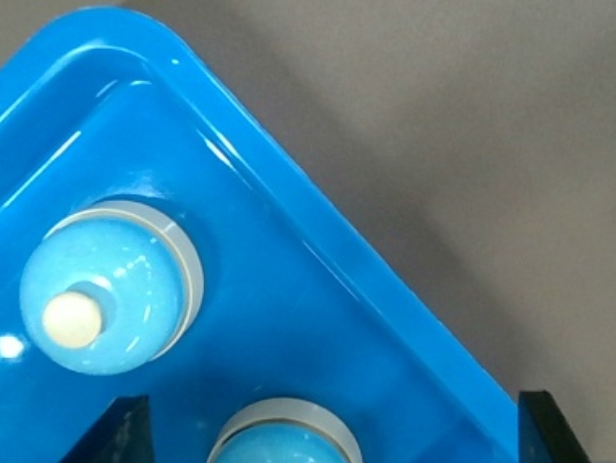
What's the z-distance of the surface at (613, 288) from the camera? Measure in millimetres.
242
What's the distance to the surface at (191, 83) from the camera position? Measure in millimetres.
212
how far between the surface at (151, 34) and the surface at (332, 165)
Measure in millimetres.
81
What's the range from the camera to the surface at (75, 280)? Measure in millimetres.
226
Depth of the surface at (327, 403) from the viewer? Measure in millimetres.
269
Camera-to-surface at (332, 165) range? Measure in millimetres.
245
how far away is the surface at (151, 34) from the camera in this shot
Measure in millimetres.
208
